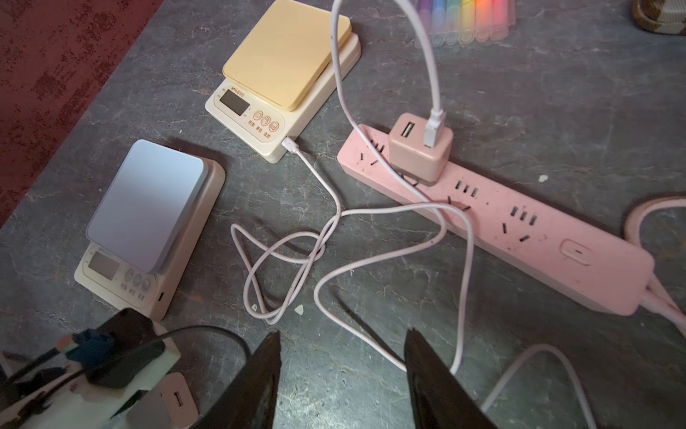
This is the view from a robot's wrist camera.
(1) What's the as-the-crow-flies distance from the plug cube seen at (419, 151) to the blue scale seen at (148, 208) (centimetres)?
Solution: 28.7
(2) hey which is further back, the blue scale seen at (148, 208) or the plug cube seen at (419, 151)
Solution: blue scale
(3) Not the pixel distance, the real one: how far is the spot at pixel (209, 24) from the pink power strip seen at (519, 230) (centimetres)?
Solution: 51.0
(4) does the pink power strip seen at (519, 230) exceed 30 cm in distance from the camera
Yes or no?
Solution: no
